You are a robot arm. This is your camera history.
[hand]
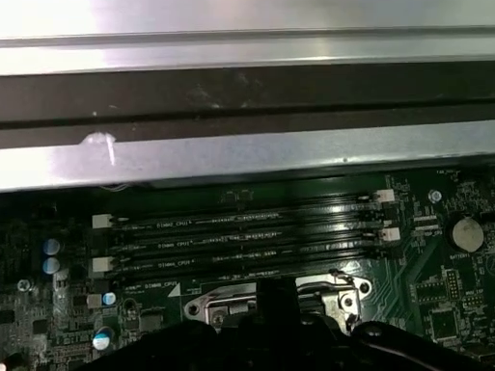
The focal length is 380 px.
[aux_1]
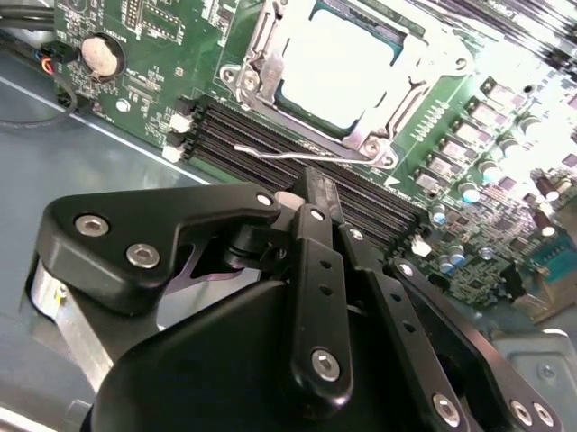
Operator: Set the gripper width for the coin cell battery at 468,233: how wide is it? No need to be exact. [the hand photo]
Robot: About 2 cm
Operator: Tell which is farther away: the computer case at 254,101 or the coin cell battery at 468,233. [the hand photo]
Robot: The coin cell battery
